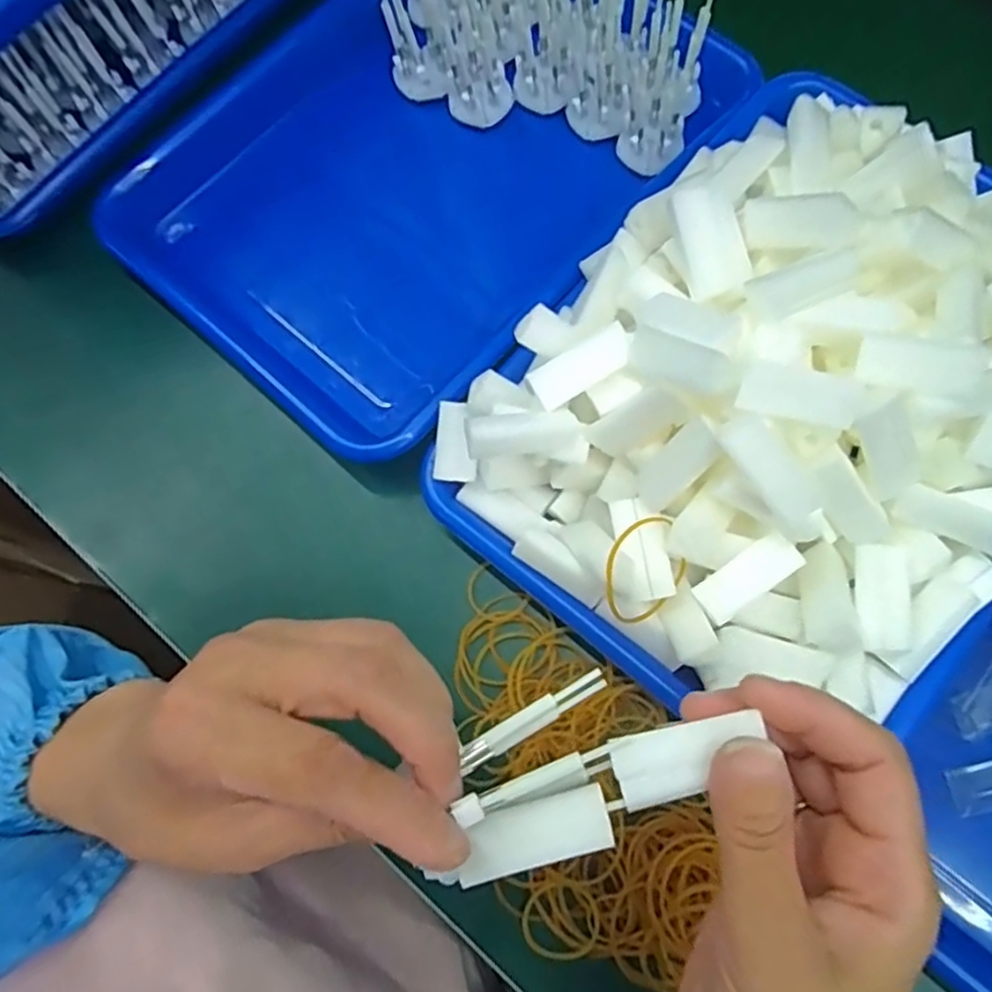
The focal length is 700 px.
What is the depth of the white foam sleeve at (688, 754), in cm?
20.3
